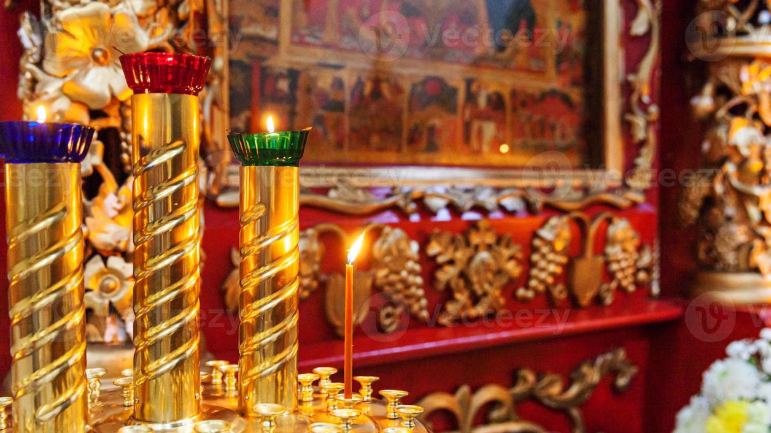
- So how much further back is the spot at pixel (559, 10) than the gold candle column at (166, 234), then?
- About 96cm.
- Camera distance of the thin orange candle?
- About 84cm.
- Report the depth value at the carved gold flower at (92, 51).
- About 104cm.
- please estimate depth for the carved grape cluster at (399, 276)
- About 146cm.
